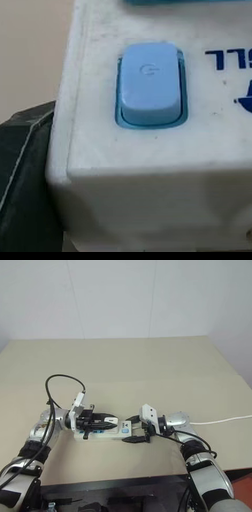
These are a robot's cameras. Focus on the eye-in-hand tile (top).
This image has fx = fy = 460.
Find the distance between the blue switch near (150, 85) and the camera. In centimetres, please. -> 7.9 centimetres or so.
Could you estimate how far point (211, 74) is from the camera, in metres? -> I'd estimate 0.084 metres.
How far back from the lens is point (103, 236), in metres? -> 0.086 metres.
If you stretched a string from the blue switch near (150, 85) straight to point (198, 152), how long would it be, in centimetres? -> Somewhere around 1.5 centimetres.
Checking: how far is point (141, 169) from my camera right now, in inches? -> Close to 2.9 inches.
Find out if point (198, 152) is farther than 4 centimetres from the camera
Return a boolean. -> True
